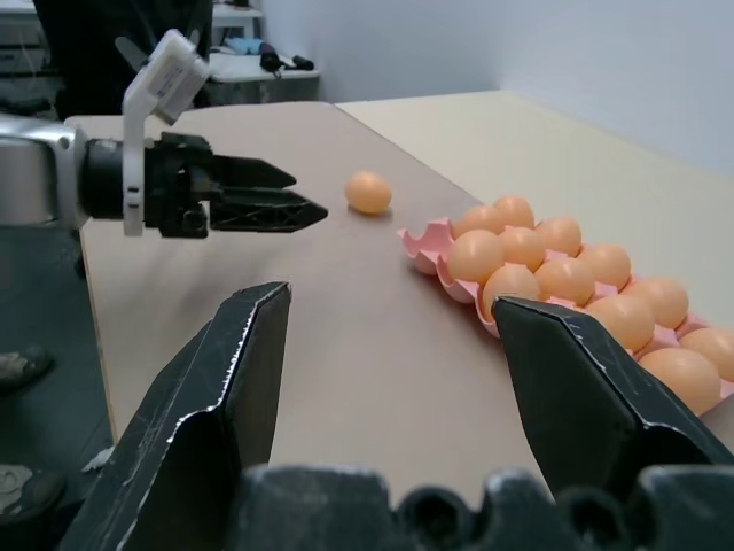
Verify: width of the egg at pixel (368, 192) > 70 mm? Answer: no
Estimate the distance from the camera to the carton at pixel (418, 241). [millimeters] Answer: 388
